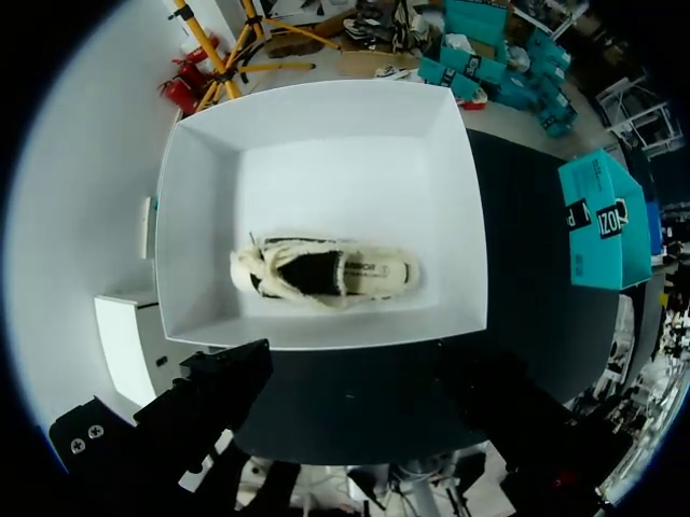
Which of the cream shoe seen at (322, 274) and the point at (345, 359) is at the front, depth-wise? The cream shoe seen at (322, 274), by the look of it.
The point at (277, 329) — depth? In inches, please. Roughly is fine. Close to 11 inches.
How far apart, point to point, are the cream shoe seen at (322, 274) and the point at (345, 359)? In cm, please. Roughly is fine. I'd say 16 centimeters.
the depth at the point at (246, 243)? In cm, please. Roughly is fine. It's roughly 34 centimeters from the lens.
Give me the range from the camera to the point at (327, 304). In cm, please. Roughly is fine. Roughly 28 centimeters from the viewpoint.
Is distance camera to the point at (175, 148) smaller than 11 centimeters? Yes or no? no
